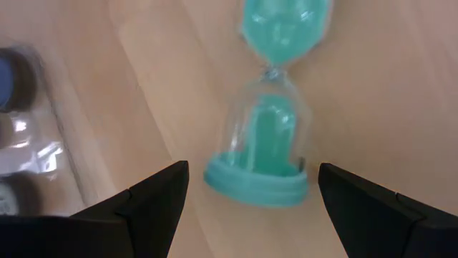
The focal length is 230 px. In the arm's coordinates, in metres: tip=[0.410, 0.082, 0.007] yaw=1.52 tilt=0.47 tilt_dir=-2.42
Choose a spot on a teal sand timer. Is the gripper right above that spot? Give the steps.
Teal sand timer: pixel (268, 136)
Where the gripper would land: (252, 171)
Error right in the image ≈ 0.008 m
Error up in the image ≈ 0.017 m
Image right, in the arm's axes = (cos(yaw), sin(yaw)) = (cos(1.52), sin(1.52)) = (0.051, 0.999)
Image up, in the arm's axes = (-sin(yaw), cos(yaw)) = (-0.999, 0.051)
Move = error right × image right + error up × image up = 0.008 × (0.051, 0.999) + 0.017 × (-0.999, 0.051) = (-0.017, 0.009) m
Goal = tip + move = (0.410, 0.082) + (-0.017, 0.009) = (0.393, 0.091) m
Length of the move = √((-0.017)² + 0.009²) = 0.019 m
Lined up (within 0.02 m)? 0.019 < 0.02, so yes
